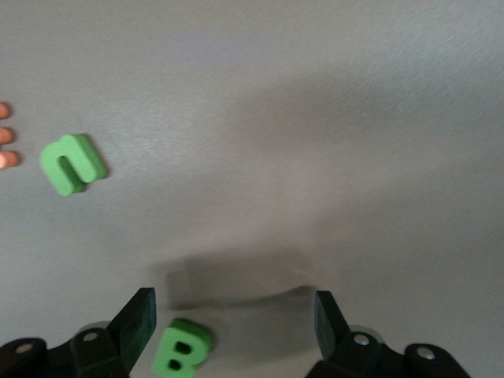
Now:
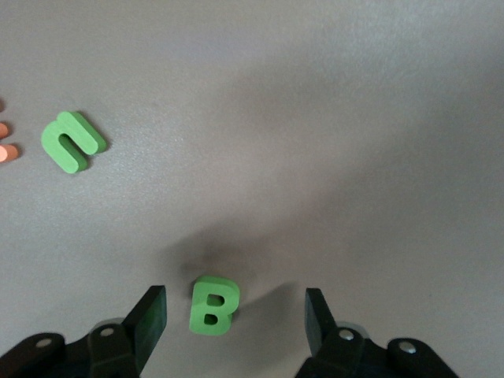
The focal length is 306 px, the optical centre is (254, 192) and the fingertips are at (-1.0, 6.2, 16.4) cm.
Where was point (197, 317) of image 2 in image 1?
[162, 360]
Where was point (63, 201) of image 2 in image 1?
[52, 219]
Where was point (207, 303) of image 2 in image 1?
[174, 349]
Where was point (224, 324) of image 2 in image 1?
[187, 372]
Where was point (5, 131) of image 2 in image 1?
[8, 137]
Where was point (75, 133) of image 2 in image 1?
[75, 158]
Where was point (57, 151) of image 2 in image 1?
[54, 171]
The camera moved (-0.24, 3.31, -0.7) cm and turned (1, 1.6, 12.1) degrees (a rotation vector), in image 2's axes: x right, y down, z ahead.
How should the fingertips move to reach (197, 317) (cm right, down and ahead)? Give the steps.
Same point in image 1: (162, 360)
Lens distortion: small
Corrected for the turn = (162, 360) rotated by (-1, -1.6, -12.1) degrees = (190, 385)
Parallax in y = 385 - 317 = 68 px
Pixels from centre = 385 - 192 = 193 px
Depth = (focal length · move down - pixels from centre · move ahead) / parallax = (306 · 3.31 - 193 · (-0.7)) / 68 = (1012.86 - (-135.1)) / 68 = 1147.96 / 68 = 16.9 cm
Right of the camera = (x - centre x) · depth / focal length = (197 - 254) · 16.9 / 306 = -3.1 cm
Down from the camera = (y - centre y) · depth / focal length = (317 - 192) · 16.9 / 306 = 6.9 cm
From the fingertips = (right, down, depth) - fingertips = (-3.1, 6.9, 16.9) - (-1.0, 6.2, 16.4) = (-2.1, 0.7, 0.5) cm
Between the fingers? maybe
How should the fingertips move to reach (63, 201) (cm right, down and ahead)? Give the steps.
Same point in image 1: (52, 219)
Lens distortion: small
Corrected for the turn = (52, 219) rotated by (-1, -1.6, -12.1) degrees = (50, 269)
Parallax in y = 269 - 201 = 68 px
Pixels from centre = 269 - 192 = 77 px
Depth = (focal length · move down - pixels from centre · move ahead) / parallax = (306 · 3.31 - 77 · (-0.7)) / 68 = (1012.86 - (-53.9)) / 68 = 1066.76 / 68 = 15.7 cm
Right of the camera = (x - centre x) · depth / focal length = (63 - 254) · 15.7 / 306 = -9.8 cm
Down from the camera = (y - centre y) · depth / focal length = (201 - 192) · 15.7 / 306 = 0.5 cm
From the fingertips = (right, down, depth) - fingertips = (-9.8, 0.5, 15.7) - (-1.0, 6.2, 16.4) = (-8.8, -5.7, -0.7) cm
Between the fingers? no
